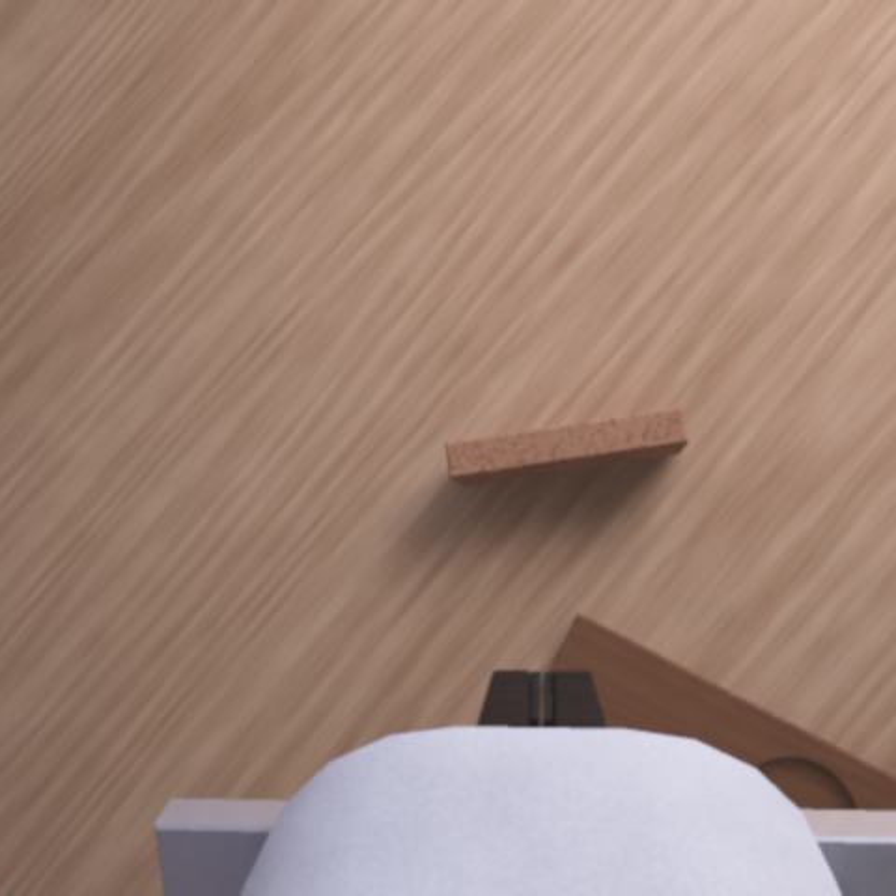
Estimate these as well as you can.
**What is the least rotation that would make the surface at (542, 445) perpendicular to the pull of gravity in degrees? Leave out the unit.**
0

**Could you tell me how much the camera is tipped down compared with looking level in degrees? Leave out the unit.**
77

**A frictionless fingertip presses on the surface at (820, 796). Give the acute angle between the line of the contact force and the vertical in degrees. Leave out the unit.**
0

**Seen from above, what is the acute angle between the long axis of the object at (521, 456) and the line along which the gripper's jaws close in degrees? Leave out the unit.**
9

